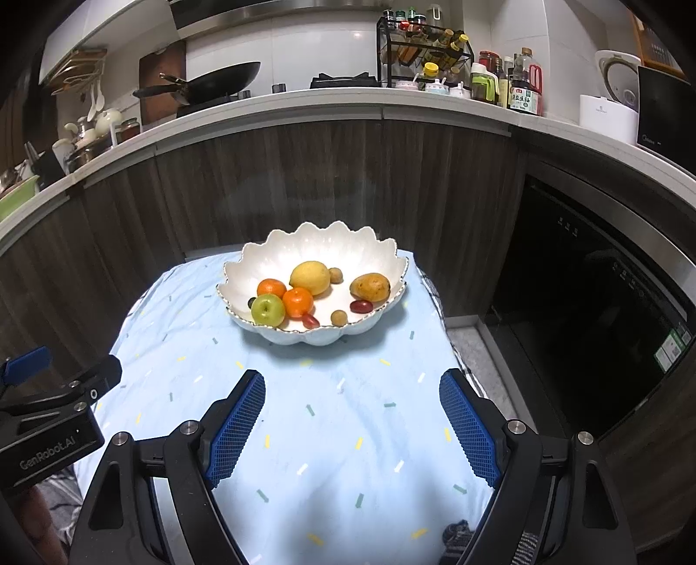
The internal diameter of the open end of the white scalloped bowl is 11 in.
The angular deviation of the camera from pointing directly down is 54°.
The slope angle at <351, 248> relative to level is 47°.
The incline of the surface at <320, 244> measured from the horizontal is 46°.
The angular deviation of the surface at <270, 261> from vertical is 39°.
